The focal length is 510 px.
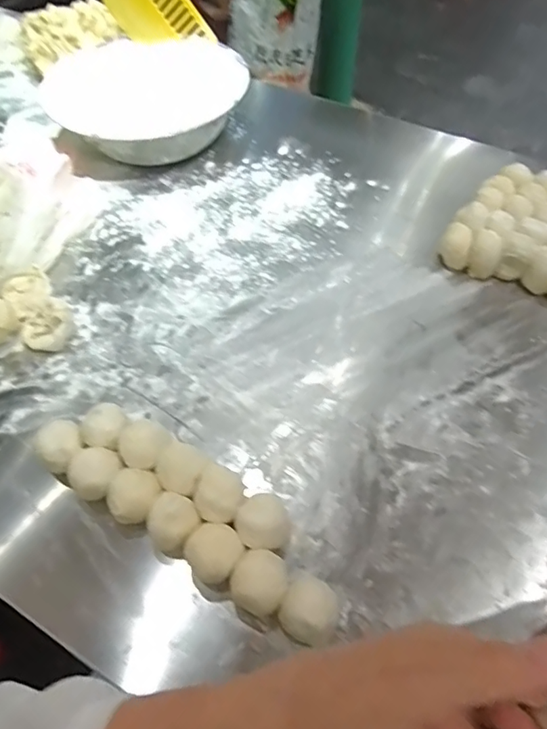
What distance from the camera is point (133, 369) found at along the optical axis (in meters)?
0.528

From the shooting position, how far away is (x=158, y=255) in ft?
2.051

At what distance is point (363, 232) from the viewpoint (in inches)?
25.08

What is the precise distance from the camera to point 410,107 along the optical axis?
85.74 inches

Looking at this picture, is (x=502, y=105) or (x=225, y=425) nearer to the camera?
(x=225, y=425)

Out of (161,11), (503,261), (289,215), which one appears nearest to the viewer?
(503,261)

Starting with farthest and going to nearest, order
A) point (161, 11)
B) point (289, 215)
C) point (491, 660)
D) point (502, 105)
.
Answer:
point (502, 105) → point (161, 11) → point (289, 215) → point (491, 660)

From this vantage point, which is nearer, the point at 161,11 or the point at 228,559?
the point at 228,559

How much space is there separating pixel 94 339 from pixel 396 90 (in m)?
2.174

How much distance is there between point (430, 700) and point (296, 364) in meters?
0.367

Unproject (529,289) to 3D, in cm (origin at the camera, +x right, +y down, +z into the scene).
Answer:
(29.2, -8.5, 57.6)

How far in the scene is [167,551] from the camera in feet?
1.315

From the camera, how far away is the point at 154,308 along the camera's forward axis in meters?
0.577

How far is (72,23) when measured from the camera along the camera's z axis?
2.772ft

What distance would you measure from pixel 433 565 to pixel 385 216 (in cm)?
44.0

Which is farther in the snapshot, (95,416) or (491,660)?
(95,416)

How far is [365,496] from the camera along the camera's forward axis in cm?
45.0

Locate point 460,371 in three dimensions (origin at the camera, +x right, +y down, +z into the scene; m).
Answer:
(0.192, 0.007, 0.520)

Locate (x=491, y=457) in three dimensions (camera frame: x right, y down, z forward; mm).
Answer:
(203, 86, 469)

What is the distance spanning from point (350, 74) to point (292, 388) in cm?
199.5

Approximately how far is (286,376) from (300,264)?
16.2 cm

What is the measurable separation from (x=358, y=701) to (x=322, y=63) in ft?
7.386

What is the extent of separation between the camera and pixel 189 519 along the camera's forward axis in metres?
0.400
